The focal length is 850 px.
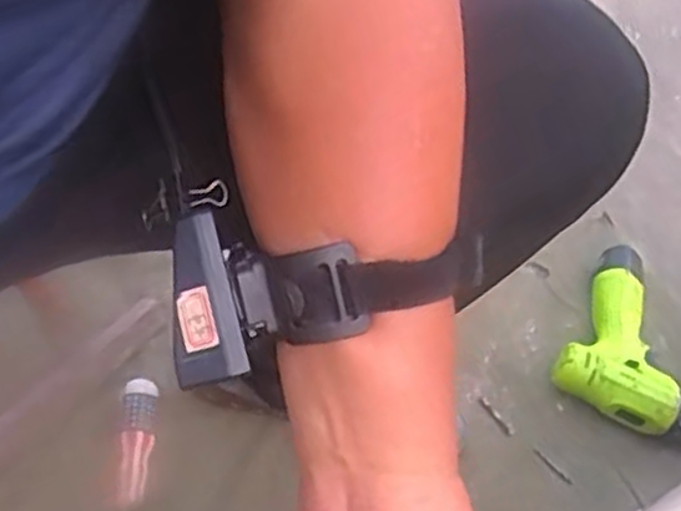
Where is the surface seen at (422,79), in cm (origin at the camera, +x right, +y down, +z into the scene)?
(3.0, -6.6, 31.6)

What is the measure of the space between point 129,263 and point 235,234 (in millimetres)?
477

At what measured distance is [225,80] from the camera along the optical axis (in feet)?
1.12

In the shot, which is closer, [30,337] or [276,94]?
[276,94]

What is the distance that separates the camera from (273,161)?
1.066 ft

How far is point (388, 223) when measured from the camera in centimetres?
31.9

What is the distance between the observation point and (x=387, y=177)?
316 mm

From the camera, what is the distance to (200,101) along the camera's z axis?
1.176ft

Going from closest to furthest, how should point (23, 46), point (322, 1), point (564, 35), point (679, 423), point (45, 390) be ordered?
point (23, 46) < point (322, 1) < point (564, 35) < point (45, 390) < point (679, 423)

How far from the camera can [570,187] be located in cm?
44.9

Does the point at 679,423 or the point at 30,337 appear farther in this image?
the point at 679,423

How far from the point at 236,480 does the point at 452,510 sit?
0.44 metres

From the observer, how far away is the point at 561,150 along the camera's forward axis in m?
0.45

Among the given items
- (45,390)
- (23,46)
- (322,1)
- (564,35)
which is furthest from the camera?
(45,390)

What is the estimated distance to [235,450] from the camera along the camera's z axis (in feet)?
2.45

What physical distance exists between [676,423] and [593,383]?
87mm

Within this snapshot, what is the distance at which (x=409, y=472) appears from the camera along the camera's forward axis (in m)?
0.32

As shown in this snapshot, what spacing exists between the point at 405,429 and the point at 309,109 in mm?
126

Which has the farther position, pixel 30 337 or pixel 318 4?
pixel 30 337

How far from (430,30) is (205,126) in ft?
0.35

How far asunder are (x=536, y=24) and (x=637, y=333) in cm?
49.9

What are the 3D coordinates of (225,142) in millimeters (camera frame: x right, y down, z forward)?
(-49, -48, 359)

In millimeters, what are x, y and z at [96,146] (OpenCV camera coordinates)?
(-123, -55, 424)
